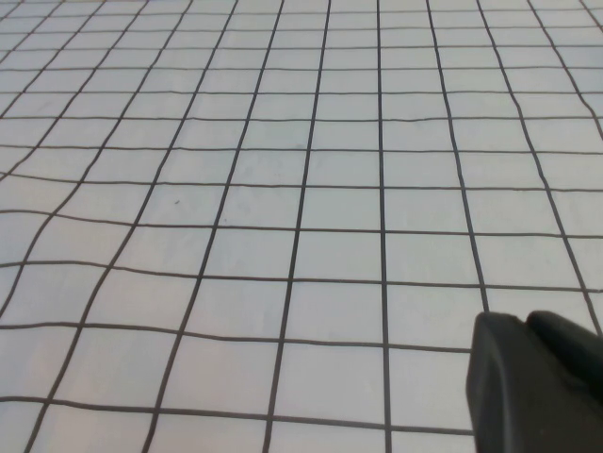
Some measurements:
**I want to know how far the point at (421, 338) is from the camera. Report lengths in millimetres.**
The point at (421, 338) sits about 282 mm away.

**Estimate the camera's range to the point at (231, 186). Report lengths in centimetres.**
Roughly 39.2 cm from the viewpoint.

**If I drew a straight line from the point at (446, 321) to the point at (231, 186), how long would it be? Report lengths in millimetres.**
Roughly 176 mm in a straight line.

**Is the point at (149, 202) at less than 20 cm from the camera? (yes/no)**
No.

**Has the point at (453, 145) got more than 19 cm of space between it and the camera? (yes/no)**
Yes.

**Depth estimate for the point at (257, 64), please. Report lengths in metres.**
The point at (257, 64) sits about 0.523 m away.

